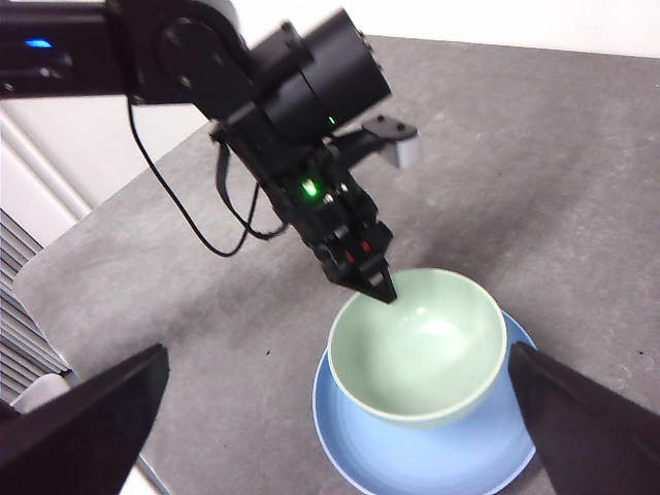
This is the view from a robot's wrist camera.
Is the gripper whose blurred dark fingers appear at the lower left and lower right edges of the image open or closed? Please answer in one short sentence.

The gripper is open.

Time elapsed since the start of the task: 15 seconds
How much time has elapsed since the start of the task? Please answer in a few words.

15 seconds

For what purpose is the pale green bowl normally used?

Holding or serving food

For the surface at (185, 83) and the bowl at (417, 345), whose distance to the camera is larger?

The bowl at (417, 345)

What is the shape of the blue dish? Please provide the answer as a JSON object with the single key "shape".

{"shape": "round"}

